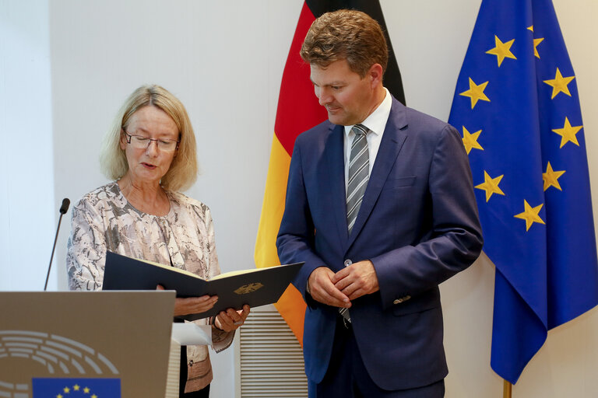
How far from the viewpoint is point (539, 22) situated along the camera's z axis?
8.62 feet

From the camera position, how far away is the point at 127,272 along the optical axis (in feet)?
4.28

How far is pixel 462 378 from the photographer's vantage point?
9.59ft

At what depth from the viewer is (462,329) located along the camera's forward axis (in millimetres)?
2898

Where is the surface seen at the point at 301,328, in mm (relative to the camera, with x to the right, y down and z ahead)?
(13, 619, 2621)

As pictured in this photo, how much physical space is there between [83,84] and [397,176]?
1.82 m

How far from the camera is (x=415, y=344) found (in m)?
1.67

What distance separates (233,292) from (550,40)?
6.77 ft

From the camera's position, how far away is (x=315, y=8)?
8.37 feet

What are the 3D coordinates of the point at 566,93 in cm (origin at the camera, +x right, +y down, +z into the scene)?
(127, -50, 261)

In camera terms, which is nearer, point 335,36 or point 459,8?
point 335,36

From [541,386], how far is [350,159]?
191 centimetres

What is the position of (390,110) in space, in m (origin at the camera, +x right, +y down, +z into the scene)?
(0.30, -0.29, 1.83)

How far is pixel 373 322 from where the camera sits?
168 cm

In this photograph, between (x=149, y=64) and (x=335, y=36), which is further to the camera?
(x=149, y=64)

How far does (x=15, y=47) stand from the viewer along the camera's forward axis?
2.74 meters

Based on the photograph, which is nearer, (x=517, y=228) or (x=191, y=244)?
(x=191, y=244)

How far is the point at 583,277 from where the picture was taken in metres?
2.58

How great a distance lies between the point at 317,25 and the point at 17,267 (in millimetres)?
2029

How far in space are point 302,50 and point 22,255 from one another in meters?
1.91

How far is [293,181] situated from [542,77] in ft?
4.85
